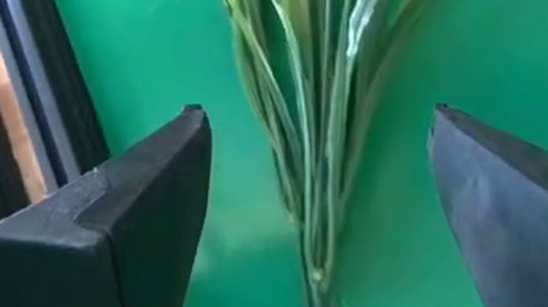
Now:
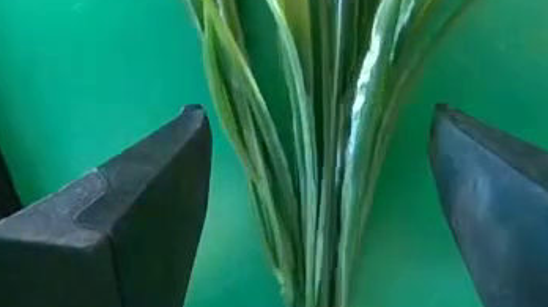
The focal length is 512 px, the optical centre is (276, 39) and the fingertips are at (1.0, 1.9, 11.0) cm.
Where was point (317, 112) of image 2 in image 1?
[316, 94]
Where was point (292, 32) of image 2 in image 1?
[294, 31]
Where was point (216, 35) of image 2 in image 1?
[242, 33]
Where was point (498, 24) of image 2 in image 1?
[469, 29]
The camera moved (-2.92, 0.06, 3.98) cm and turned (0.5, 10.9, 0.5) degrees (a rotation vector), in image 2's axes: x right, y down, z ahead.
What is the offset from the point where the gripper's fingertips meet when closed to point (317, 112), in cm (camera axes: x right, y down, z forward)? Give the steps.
In image 1: (316, 94)
Lens distortion: small
Corrected for the turn = (316, 94) rotated by (-0.5, -10.9, -0.5) degrees = (219, 99)
Shift in x = 219 - 317 = -98 px
Pixels from centre = 219 - 276 = -57 px
Depth = (focal length * move right - pixels from centre * move ahead) / shift = (512 * (-2.92) - (-57) * 3.98) / (-98) = (-1495.04 - (-226.86)) / (-98) = -1268.18 / (-98) = 12.9 cm
Right of the camera = (x - centre x) * depth / focal length = (317 - 276) * 12.9 / 512 = 1.0 cm
Down from the camera = (y - centre y) * depth / focal length = (112 - 39) * 12.9 / 512 = 1.8 cm
From the fingertips = (right, down, depth) - fingertips = (1.0, 1.8, 12.9) - (1.0, 1.9, 11.0) = (0.0, -0.1, 1.9) cm
Between the fingers? no
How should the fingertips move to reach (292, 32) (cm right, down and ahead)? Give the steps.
In image 1: (294, 31)
Lens distortion: small
Corrected for the turn = (294, 31) rotated by (-0.5, -10.9, -0.5) degrees = (196, 36)
Shift in x = 196 - 292 = -96 px
Pixels from centre = 196 - 276 = -80 px
Depth = (focal length * move right - pixels from centre * move ahead) / shift = (512 * (-2.92) - (-80) * 3.98) / (-96) = (-1495.04 - (-318.4)) / (-96) = -1176.64 / (-96) = 12.3 cm
Right of the camera = (x - centre x) * depth / focal length = (292 - 276) * 12.3 / 512 = 0.4 cm
Down from the camera = (y - centre y) * depth / focal length = (32 - 39) * 12.3 / 512 = -0.2 cm
From the fingertips = (right, down, depth) - fingertips = (0.4, -0.2, 12.3) - (1.0, 1.9, 11.0) = (-0.6, -2.1, 1.3) cm
Between the fingers? no
